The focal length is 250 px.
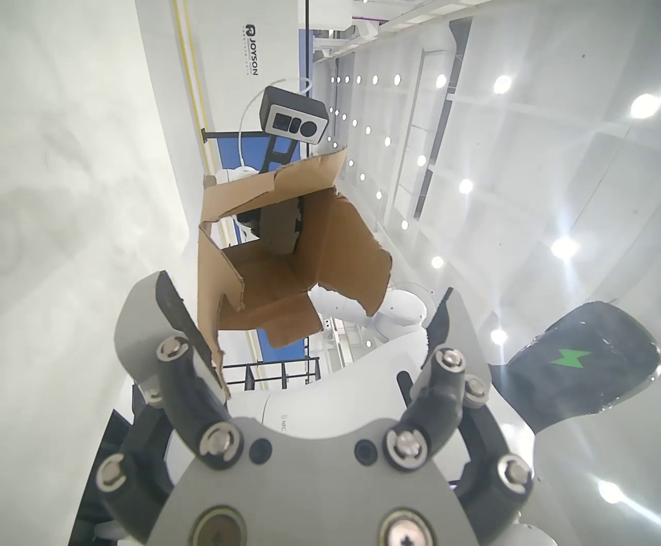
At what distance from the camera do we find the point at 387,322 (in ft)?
1.944

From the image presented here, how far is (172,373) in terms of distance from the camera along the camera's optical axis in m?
0.070

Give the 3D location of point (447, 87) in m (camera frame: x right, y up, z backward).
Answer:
(2.386, 3.441, -4.253)

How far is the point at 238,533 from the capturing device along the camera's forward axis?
0.152 feet

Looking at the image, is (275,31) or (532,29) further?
(532,29)

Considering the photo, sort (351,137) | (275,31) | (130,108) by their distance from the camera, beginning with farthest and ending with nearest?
(351,137)
(275,31)
(130,108)

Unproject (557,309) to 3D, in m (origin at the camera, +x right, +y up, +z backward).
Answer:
(3.471, -0.456, -3.346)

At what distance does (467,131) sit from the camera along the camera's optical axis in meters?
4.068

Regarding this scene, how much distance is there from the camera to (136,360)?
7.5 centimetres

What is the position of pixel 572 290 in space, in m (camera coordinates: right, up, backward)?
(3.520, -0.180, -3.163)

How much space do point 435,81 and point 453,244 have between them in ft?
10.103

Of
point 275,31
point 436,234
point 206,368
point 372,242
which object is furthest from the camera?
point 436,234

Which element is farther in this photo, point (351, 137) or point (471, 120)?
point (351, 137)

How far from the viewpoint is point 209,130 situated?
259.8 centimetres

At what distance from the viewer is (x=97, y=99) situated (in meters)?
0.313

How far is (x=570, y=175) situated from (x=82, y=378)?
472.6cm

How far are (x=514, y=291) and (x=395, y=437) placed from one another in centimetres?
498.2

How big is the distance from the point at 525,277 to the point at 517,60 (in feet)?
10.406

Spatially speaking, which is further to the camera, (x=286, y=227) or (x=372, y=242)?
(x=286, y=227)

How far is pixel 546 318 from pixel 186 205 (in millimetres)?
4916

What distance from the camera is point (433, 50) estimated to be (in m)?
4.312

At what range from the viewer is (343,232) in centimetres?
14.6

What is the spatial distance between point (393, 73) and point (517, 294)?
5202mm
